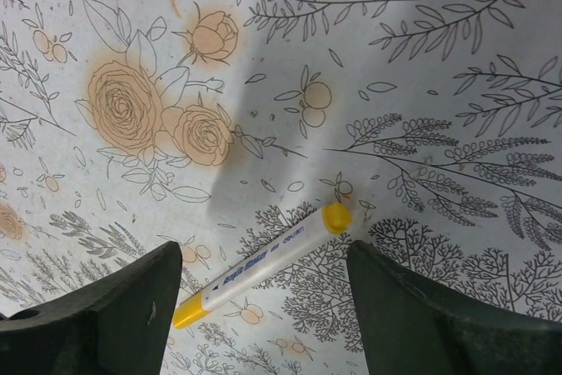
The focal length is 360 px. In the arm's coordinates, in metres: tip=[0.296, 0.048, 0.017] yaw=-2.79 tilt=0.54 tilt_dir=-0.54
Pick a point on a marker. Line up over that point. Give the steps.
Marker: pixel (327, 222)
Spot straight below the gripper: (273, 234)
Error right in the picture ~ 0.024 m
Error up in the picture ~ 0.014 m
Picture right, in the arm's axes = (cos(yaw), sin(yaw)) = (cos(-2.79), sin(-2.79)) = (-0.939, -0.344)
Picture up, in the arm's axes = (-sin(yaw), cos(yaw)) = (0.344, -0.939)
Move = error right * picture right + error up * picture up = 0.024 * (-0.939, -0.344) + 0.014 * (0.344, -0.939) = (-0.018, -0.021) m
Target = tip + move = (0.296, 0.048) + (-0.018, -0.021) = (0.278, 0.027) m
Distance to move = sqrt((-0.018)**2 + (-0.021)**2) = 0.028 m
Lined up already (within 0.02 m)? 0.028 >= 0.02, so no
